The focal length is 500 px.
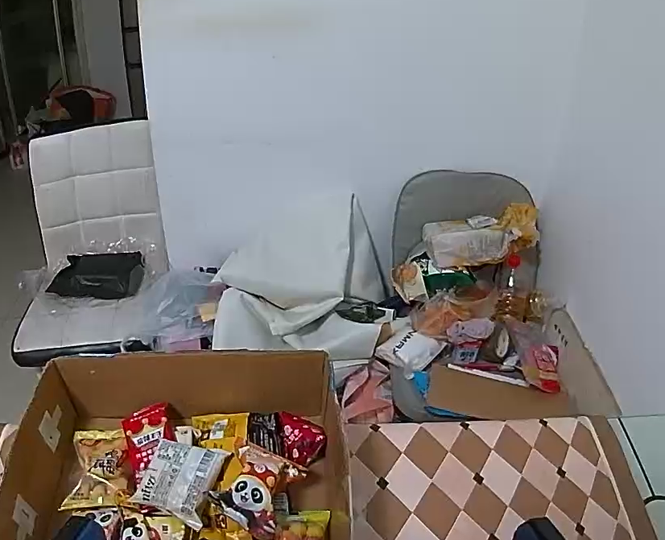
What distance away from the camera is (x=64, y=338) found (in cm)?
109.8

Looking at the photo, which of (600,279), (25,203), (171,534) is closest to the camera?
(171,534)

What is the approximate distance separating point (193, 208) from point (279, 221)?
21.8 cm

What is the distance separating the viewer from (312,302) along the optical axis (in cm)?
113.4

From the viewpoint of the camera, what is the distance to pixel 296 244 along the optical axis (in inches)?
45.89

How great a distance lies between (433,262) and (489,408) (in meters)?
0.33

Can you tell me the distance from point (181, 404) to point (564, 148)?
1.00 metres

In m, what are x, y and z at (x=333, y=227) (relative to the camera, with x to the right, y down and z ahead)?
(0.003, -0.101, 1.173)

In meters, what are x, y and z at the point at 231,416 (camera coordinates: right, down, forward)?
(-0.116, 0.165, 0.545)

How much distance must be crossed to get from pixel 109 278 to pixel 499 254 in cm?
97.4

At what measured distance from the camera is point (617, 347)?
86.6 centimetres

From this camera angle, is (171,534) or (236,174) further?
(236,174)

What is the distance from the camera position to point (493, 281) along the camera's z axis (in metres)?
1.11

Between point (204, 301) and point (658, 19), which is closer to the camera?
point (658, 19)

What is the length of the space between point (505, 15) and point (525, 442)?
0.89 m

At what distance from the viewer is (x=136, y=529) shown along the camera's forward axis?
15.42 inches

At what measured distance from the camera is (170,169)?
1.15 meters

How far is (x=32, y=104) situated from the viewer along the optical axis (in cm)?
351.4

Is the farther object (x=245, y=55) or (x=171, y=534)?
(x=245, y=55)

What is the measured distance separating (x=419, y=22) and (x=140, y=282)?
3.113 feet

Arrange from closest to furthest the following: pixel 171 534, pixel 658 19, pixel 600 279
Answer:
pixel 171 534, pixel 658 19, pixel 600 279

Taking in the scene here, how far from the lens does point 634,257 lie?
32.36 inches

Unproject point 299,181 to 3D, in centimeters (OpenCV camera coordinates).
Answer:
(-7.7, -21.3, 118.0)
